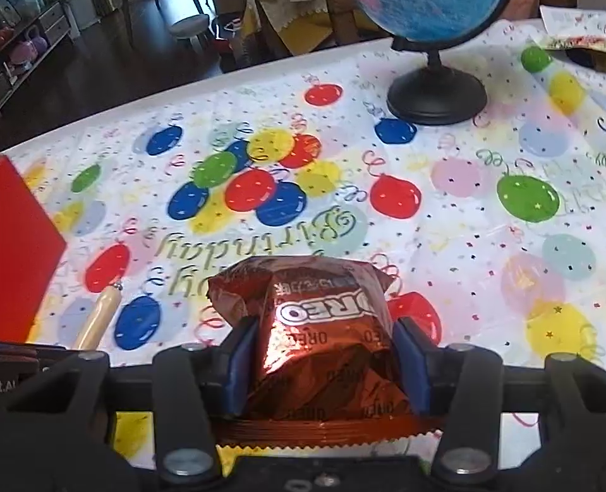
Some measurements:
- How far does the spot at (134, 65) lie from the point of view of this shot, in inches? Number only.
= 109.8
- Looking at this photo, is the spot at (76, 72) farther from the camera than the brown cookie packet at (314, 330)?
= yes
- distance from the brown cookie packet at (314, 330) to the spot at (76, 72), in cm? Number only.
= 359.6
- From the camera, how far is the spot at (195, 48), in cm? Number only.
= 277.1
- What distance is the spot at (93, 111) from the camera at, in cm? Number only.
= 243.1
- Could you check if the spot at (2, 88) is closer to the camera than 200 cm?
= no
